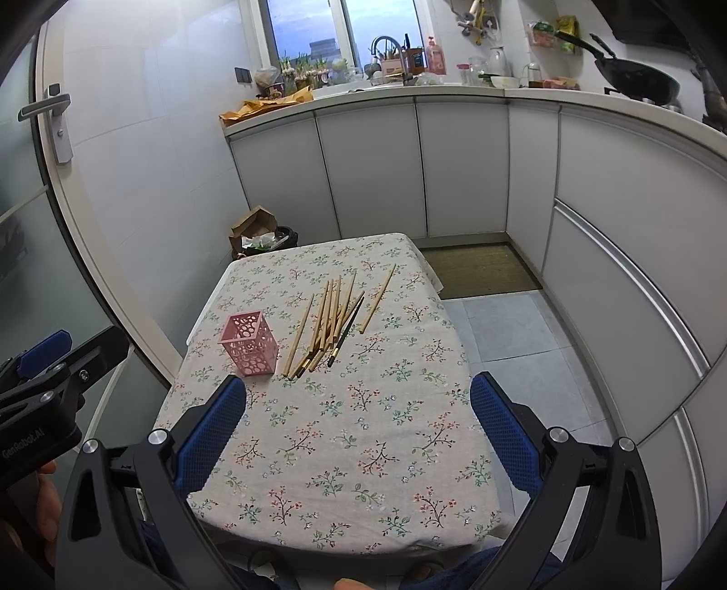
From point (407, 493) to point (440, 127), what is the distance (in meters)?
1.18

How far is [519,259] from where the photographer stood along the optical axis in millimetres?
1161

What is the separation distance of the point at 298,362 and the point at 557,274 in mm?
885

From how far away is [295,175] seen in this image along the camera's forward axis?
110.6 centimetres

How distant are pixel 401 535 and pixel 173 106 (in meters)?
1.22

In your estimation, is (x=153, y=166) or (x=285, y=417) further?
(x=153, y=166)

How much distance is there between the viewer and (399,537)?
0.818 feet

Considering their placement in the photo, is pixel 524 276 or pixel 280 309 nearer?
pixel 280 309

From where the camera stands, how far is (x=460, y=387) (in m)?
0.41

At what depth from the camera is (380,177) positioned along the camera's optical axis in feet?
3.61

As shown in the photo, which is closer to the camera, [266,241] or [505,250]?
[266,241]

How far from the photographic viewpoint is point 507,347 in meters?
0.82

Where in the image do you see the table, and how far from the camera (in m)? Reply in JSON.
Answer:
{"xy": [450, 459], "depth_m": 0.322}

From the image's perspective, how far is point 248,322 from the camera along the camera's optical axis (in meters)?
0.50

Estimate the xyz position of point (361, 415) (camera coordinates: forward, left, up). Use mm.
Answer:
(409, -4, -177)

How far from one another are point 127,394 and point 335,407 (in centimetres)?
41.9

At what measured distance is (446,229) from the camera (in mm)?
1238

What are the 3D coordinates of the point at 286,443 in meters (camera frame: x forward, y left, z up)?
(0.385, 0.111, -0.221)
